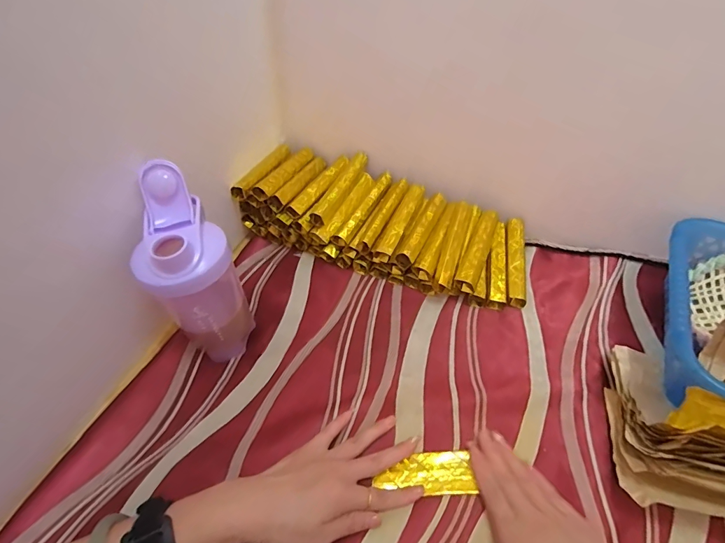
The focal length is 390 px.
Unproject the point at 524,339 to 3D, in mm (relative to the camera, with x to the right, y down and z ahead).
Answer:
(189, 79, 460)

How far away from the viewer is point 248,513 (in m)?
0.31

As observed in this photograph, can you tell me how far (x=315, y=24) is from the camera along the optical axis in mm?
522

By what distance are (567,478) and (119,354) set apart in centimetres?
46.4

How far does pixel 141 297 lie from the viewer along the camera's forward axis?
0.46 meters

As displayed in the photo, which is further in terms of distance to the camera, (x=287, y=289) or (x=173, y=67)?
(x=287, y=289)

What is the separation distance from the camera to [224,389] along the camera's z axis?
0.43 meters

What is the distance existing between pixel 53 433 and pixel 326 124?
518mm

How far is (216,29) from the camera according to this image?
1.462ft

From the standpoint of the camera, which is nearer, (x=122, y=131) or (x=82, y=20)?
(x=82, y=20)

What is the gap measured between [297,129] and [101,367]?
1.373ft

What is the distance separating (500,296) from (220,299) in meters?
0.33

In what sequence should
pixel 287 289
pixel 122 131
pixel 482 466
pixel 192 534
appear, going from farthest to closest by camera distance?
1. pixel 287 289
2. pixel 122 131
3. pixel 482 466
4. pixel 192 534

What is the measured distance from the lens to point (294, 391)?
429 mm

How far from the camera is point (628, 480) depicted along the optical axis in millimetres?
342

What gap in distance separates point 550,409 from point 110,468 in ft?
1.43

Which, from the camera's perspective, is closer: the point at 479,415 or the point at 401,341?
the point at 479,415

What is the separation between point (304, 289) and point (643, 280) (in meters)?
0.43

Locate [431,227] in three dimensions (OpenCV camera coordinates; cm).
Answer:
(9.2, -5.8, 52.5)

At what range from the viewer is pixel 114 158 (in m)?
0.41

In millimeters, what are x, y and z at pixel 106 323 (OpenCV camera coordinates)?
(-264, 54, 407)

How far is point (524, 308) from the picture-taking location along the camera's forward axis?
48.8 cm

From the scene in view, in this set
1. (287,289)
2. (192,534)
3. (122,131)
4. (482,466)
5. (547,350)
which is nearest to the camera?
(192,534)
